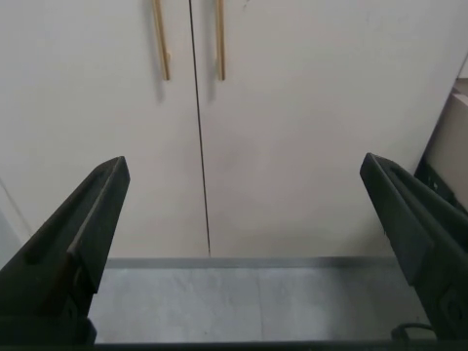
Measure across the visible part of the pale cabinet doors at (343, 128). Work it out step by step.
True span ≈ 39.4 cm
Edges: (203, 128), (433, 128)
Apparent span = 433 - 203 = 230 px
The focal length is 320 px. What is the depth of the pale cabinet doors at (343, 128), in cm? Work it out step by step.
Distance = focal length · true span / apparent span = 320 · 39.4 / 230 = 54.8 cm
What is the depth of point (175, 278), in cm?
84.7
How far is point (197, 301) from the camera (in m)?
0.798
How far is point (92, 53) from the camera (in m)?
0.448
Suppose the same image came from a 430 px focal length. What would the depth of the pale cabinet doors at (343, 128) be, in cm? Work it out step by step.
Distance = focal length · true span / apparent span = 430 · 39.4 / 230 = 73.7 cm
